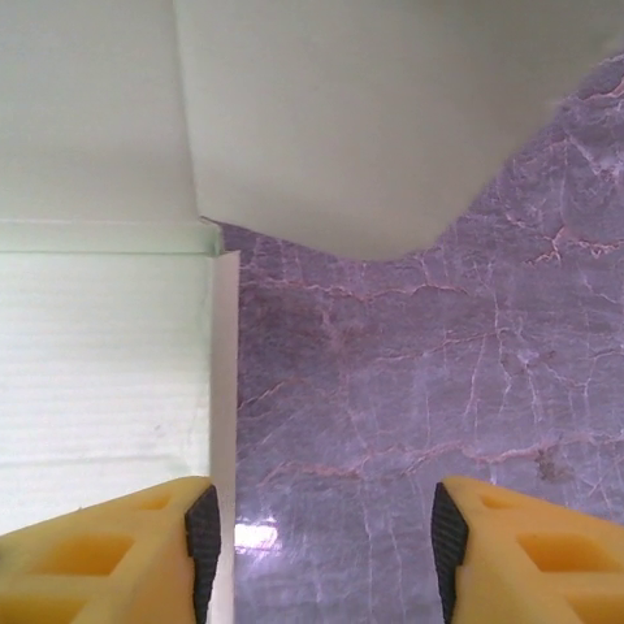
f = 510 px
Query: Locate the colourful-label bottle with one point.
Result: Colourful-label bottle not visible
